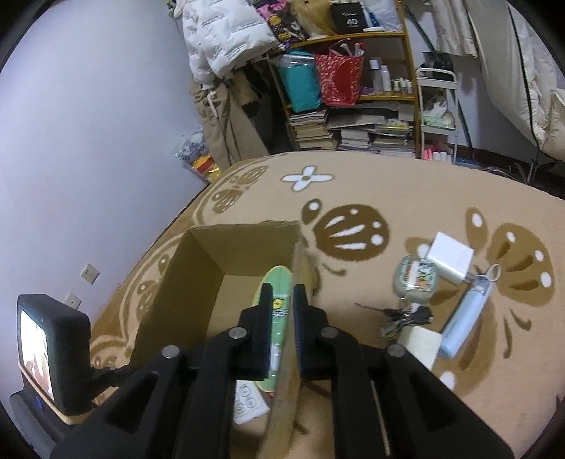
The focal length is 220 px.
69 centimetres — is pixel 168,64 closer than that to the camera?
No.
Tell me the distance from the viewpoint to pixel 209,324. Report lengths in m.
0.277
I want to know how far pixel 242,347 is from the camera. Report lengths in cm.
7.3
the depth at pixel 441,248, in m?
0.228
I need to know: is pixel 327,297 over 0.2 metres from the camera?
Yes.
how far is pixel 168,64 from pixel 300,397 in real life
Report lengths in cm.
158.5
